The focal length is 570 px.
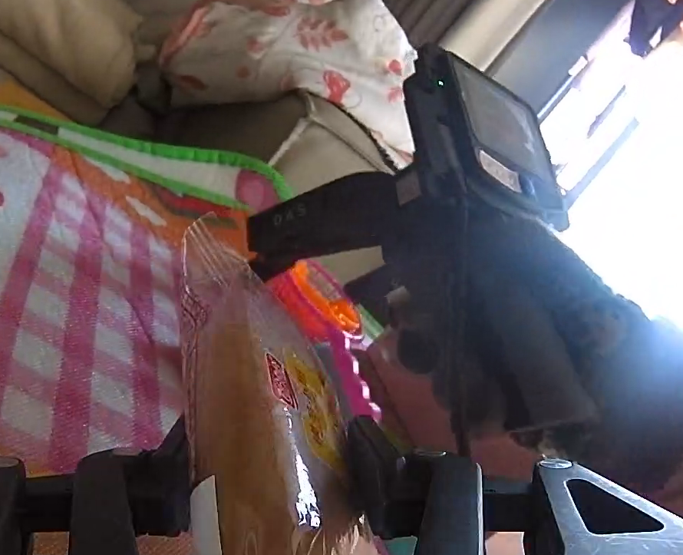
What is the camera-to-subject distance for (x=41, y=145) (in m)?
0.29

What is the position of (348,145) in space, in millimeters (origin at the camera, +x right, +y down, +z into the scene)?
(7, -116, 499)

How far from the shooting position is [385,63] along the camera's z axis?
0.59m

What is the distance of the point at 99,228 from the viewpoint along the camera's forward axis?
275 millimetres

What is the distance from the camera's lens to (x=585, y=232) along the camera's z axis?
2.78m

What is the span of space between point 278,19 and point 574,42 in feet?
2.82

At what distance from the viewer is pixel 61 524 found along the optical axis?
81mm

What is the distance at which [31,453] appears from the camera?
5.50 inches

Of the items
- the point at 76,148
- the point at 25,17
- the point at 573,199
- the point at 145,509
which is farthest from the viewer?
the point at 573,199

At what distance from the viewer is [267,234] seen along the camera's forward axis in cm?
27.7

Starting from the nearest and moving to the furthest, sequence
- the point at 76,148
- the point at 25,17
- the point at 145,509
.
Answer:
1. the point at 145,509
2. the point at 76,148
3. the point at 25,17

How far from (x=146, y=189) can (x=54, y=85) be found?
0.28 metres

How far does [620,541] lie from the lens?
0.222 feet

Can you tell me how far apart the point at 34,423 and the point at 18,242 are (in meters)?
0.09

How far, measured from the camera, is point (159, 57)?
0.57 m

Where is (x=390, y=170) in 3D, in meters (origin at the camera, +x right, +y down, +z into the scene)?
(0.047, -0.099, 0.526)

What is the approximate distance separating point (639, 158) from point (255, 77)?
8.963 feet

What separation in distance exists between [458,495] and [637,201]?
9.692ft

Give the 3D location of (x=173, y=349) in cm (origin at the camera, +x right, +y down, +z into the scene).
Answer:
(-7.5, 3.2, 24.7)

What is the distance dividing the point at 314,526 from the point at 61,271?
0.562ft

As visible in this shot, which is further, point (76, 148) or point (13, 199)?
point (76, 148)

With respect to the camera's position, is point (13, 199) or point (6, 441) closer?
point (6, 441)

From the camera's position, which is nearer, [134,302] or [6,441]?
[6,441]
